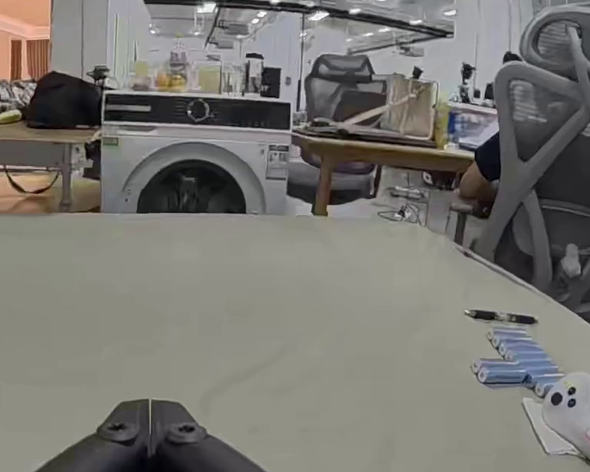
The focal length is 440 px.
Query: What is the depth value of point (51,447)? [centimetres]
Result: 27.7 cm
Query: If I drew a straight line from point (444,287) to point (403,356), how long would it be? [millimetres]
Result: 270 mm
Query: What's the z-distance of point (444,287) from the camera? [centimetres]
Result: 74.3 cm
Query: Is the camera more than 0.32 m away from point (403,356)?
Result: yep
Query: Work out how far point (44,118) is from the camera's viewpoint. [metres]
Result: 1.059 m
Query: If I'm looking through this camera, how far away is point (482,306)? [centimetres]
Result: 68.0 cm
